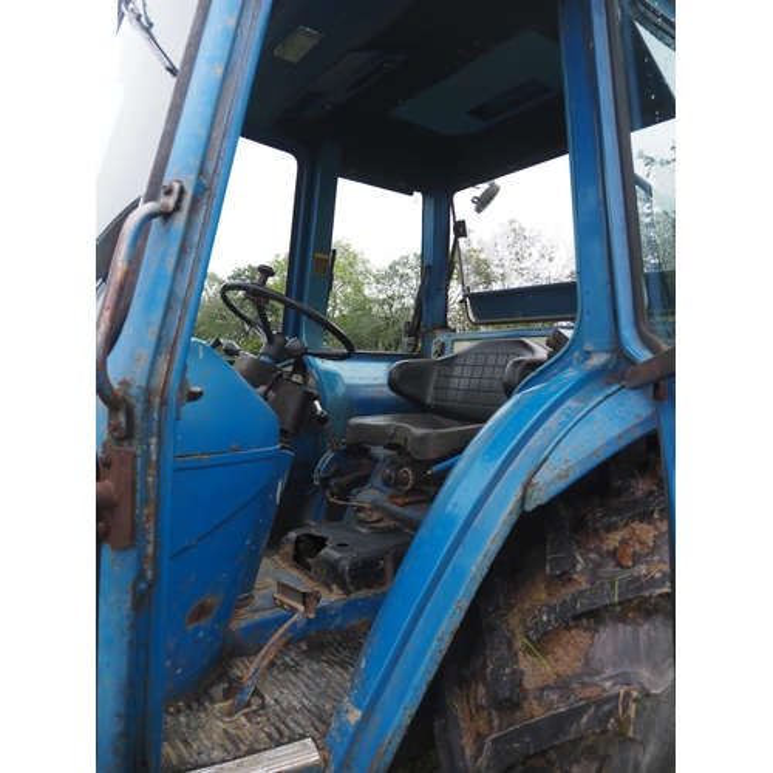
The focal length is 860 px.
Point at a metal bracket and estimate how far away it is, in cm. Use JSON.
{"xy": [118, 309], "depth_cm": 146.8}
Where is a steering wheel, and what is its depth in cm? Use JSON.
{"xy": [291, 303], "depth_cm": 236.7}
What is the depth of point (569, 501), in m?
1.740
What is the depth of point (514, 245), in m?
2.915
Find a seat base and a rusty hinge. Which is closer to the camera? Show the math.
Seat base: pixel (412, 433), depth ~ 253.9 cm
Rusty hinge: pixel (115, 495), depth ~ 150.4 cm
Comparison: 150.4 < 253.9
Answer: rusty hinge
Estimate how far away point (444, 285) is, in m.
3.396
